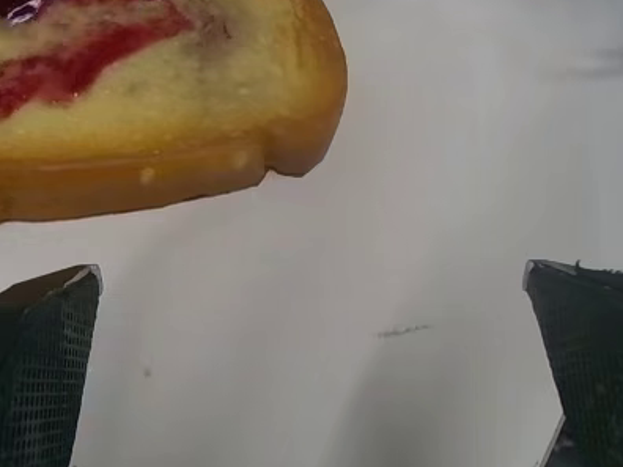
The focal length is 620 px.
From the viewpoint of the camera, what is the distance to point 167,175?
0.493 ft

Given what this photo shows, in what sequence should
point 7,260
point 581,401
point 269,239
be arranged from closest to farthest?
point 581,401 < point 7,260 < point 269,239

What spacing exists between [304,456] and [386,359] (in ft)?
0.104

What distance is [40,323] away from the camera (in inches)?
2.93

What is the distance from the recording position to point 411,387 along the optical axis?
0.491 feet

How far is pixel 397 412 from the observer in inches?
5.72

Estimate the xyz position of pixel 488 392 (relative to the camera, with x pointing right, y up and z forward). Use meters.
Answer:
(0.043, -0.039, 0.155)

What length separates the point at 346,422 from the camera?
0.141 metres

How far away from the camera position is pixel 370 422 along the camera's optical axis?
142mm

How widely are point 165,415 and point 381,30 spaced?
15.2 centimetres

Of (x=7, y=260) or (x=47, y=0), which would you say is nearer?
(x=7, y=260)

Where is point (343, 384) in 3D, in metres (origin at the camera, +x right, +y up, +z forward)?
(0.007, -0.035, 0.145)

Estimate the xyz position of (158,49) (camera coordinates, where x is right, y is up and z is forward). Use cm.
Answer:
(-4.1, 4.9, 16.3)

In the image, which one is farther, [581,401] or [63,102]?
[63,102]

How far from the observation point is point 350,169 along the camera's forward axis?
181mm

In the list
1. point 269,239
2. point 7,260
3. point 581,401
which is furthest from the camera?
point 269,239

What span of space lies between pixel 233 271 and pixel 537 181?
4.08 inches

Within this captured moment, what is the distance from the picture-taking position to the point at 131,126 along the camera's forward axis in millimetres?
147

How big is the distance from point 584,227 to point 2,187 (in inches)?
6.40

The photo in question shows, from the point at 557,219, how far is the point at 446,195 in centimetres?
3.6

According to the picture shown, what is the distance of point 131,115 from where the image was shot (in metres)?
0.148
